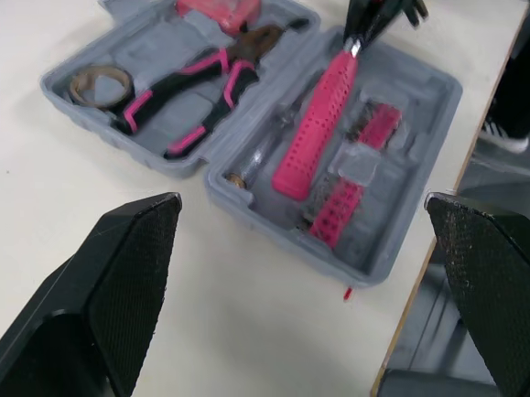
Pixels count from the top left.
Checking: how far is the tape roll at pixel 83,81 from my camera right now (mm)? about 249 mm
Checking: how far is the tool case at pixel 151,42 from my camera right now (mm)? about 281 mm
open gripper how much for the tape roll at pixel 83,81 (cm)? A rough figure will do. about 4 cm
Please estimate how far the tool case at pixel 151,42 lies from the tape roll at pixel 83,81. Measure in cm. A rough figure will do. about 6 cm
